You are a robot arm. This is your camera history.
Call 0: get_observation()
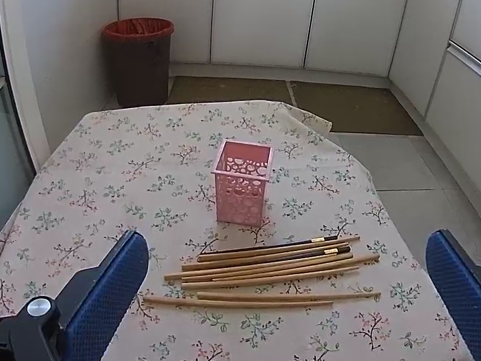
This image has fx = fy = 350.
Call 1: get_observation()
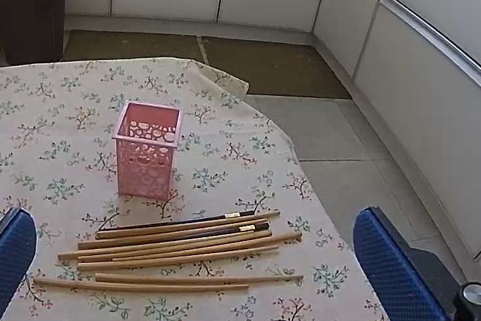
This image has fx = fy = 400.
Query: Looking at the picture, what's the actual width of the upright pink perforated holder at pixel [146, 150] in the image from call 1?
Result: 71mm
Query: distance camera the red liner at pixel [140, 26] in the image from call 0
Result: Approximately 1227mm.
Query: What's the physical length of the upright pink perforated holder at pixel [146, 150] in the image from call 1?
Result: About 124mm.
